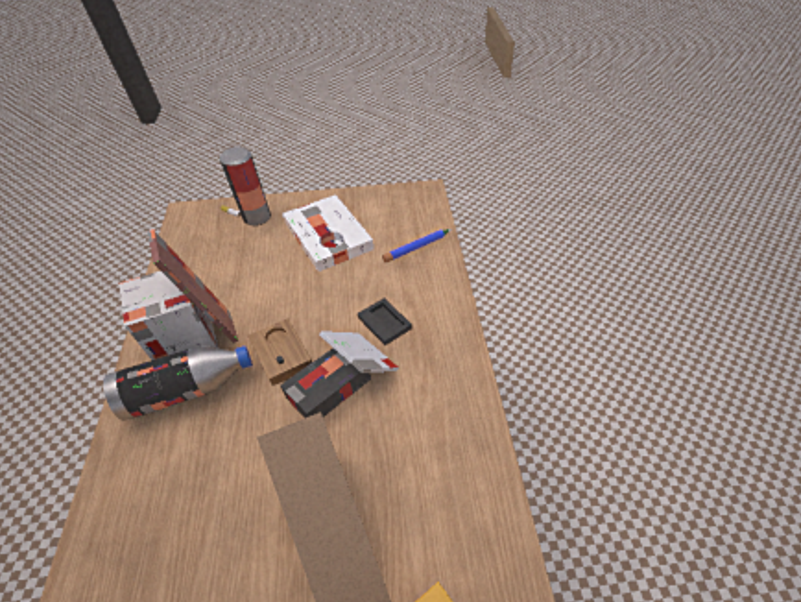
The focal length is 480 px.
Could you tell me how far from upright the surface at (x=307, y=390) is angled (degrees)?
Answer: 90 degrees.
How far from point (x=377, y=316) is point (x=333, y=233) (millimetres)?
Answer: 206 mm.
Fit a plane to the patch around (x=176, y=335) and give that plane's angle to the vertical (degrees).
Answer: 0 degrees.
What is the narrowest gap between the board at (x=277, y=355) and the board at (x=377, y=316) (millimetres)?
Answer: 97 mm.
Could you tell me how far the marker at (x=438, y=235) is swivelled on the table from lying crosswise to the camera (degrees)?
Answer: 31 degrees.
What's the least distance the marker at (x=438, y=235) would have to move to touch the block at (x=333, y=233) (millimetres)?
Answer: 32 mm.
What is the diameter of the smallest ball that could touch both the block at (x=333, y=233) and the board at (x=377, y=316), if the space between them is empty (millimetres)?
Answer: 124 mm.
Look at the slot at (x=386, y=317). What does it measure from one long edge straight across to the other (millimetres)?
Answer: 27 mm.
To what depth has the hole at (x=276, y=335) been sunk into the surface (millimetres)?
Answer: 8 mm.
